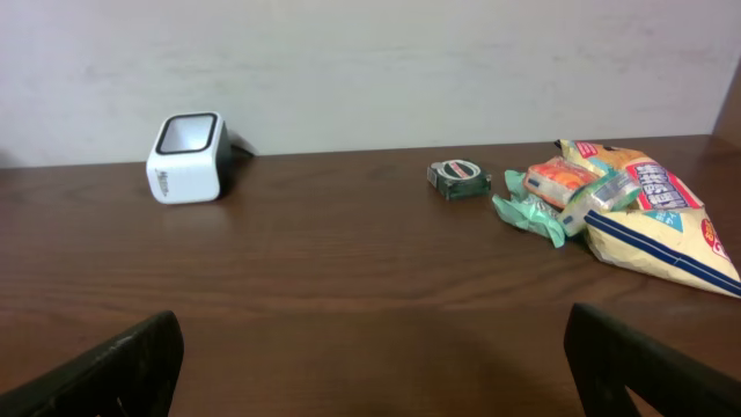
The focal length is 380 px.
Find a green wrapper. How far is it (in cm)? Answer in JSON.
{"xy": [526, 212], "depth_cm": 40.7}
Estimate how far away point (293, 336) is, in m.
0.307
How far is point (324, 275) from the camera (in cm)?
36.9
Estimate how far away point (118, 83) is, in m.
0.550
